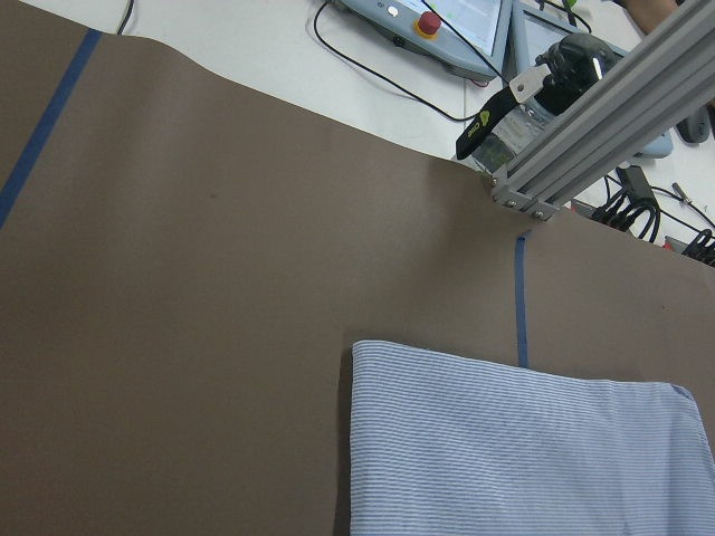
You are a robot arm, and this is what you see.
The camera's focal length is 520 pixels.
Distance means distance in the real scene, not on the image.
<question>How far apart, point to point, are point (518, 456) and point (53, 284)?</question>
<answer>0.344 meters</answer>
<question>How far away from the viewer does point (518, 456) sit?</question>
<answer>0.394 meters</answer>
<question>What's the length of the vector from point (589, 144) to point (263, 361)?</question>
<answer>0.308 meters</answer>
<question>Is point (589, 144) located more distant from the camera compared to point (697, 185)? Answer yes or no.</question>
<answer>No</answer>
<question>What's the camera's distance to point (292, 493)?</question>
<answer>0.321 meters</answer>
